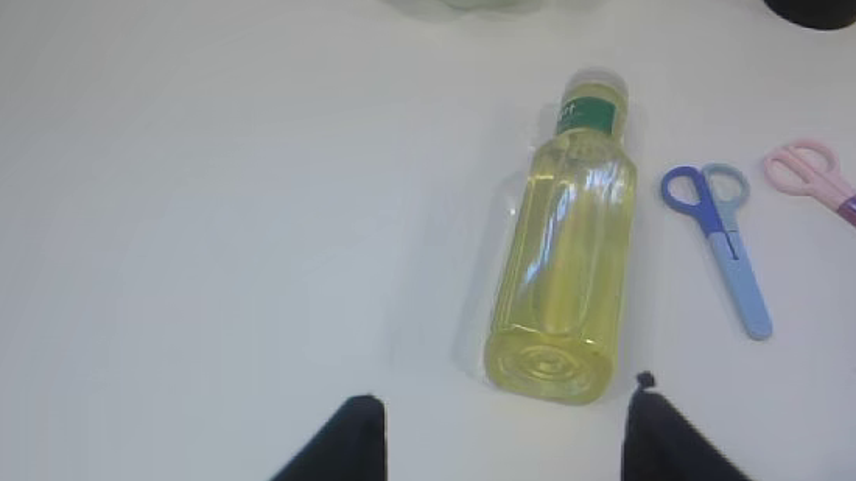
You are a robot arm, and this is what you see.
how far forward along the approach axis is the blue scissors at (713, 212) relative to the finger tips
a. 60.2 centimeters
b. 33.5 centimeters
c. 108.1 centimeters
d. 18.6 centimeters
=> b
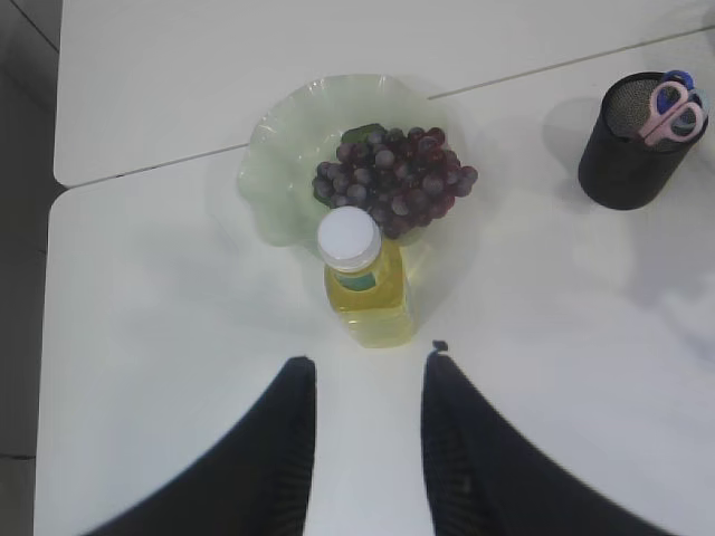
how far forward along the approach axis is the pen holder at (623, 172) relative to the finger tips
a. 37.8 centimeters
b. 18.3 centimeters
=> a
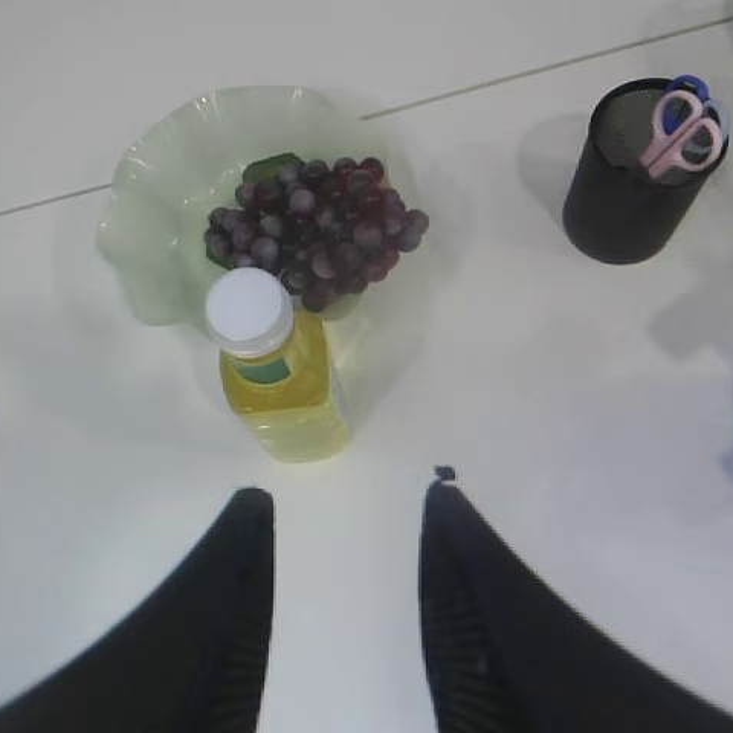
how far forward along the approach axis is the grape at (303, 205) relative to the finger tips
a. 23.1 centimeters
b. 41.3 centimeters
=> b
